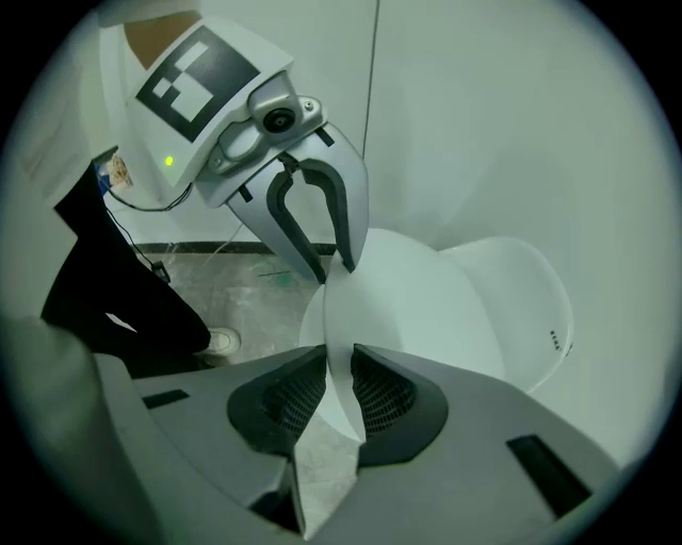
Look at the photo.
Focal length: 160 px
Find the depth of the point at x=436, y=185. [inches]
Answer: 24.2 inches
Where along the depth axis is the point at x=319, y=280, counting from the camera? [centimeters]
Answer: 13.0 centimeters
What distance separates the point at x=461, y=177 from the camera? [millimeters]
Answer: 572 millimeters
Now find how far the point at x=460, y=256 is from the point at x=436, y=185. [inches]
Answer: 16.9 inches
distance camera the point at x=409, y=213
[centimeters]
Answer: 74.5 centimeters
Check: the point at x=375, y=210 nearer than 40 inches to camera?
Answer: yes
